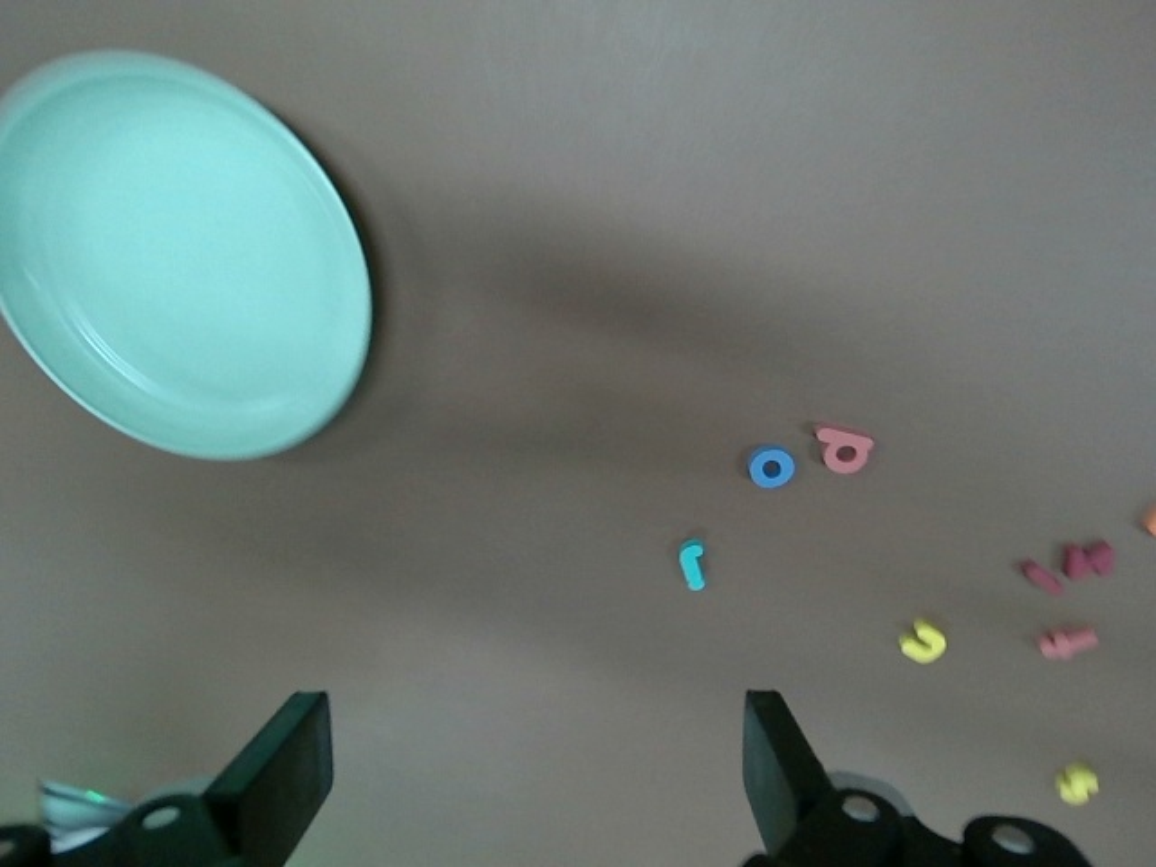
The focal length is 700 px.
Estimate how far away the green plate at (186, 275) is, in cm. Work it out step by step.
Physical span ~ 19.8 cm
Edges: (185, 65), (185, 454)
Span in the image = 454 - 65 = 389 px
Depth = focal length * physical span / span in the image = 700 * 19.8 / 389 = 35.6 cm
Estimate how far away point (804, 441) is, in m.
0.397
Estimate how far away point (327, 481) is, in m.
0.424
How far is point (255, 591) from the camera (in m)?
0.461
